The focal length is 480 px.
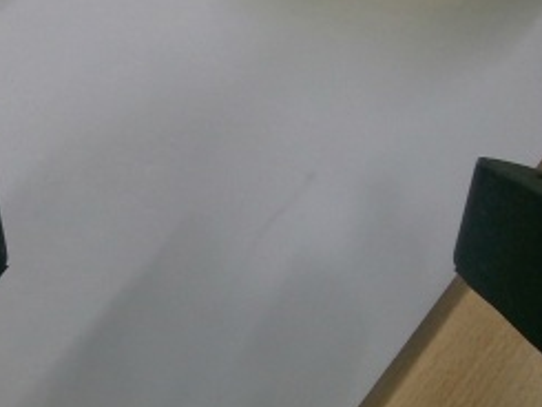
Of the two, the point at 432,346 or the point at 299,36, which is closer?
the point at 432,346

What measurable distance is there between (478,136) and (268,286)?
7.7 cm

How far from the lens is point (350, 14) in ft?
0.56

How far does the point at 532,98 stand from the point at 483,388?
0.09 m

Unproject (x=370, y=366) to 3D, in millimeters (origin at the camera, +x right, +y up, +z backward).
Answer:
(23, -39, -121)

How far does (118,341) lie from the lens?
121 millimetres

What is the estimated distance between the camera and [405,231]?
0.14m

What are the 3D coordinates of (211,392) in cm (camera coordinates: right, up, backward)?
(-1.5, -4.6, -11.7)

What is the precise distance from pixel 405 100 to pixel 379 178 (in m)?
0.03

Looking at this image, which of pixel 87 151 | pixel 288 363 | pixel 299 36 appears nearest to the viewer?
pixel 288 363

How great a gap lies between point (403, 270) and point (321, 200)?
0.03 m

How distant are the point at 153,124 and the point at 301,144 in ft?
0.15

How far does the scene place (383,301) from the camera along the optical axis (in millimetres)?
128

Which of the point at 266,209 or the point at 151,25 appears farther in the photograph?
the point at 151,25

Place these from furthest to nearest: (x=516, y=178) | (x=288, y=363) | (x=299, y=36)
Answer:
(x=299, y=36)
(x=288, y=363)
(x=516, y=178)

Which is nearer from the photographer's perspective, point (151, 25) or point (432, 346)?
point (432, 346)

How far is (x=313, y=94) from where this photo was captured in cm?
15.6

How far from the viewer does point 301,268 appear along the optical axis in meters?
0.13

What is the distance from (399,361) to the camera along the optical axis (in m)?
0.13

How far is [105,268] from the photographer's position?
129mm

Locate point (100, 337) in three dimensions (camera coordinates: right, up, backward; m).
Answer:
(-0.045, -0.035, -0.121)

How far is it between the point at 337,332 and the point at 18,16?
0.535 ft

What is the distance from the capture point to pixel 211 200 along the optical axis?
139 millimetres
